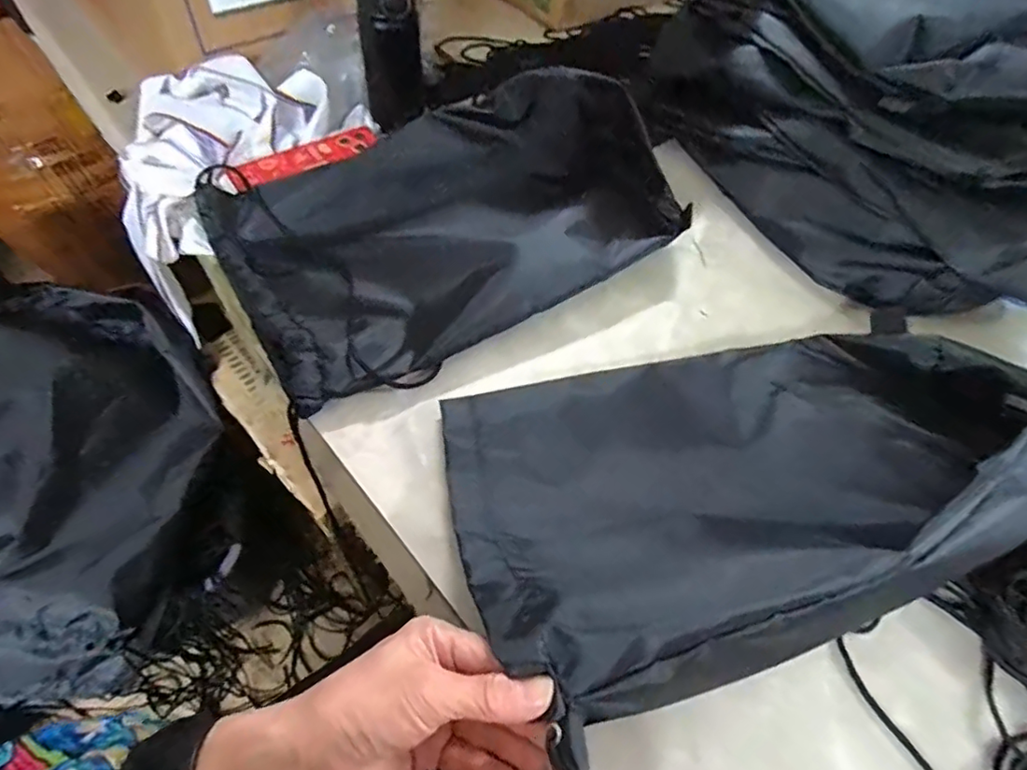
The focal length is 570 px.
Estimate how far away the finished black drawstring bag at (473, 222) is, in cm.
51.7
